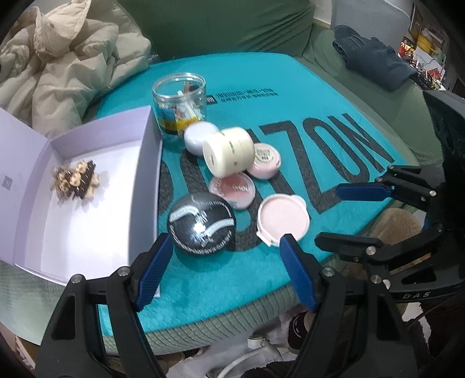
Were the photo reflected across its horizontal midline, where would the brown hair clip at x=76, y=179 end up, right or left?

left

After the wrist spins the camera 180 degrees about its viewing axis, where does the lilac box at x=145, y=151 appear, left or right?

right

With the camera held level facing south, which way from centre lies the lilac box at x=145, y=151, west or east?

east

